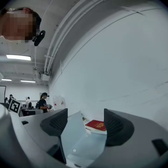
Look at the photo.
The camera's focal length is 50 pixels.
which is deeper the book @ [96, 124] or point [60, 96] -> Point [60, 96].
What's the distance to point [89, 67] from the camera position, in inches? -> 29.8 inches.
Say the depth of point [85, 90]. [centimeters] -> 78.7 centimeters.
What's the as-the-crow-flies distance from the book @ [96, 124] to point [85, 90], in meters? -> 0.501 meters.
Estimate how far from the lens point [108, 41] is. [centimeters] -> 52.2 centimeters.
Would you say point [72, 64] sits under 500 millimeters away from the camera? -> No.
